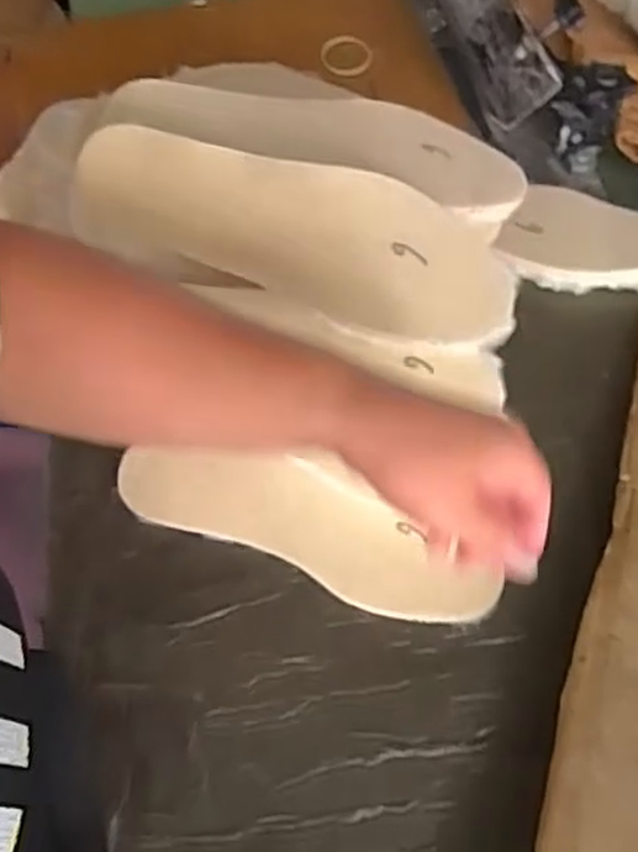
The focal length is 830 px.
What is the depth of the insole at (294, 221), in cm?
52.0
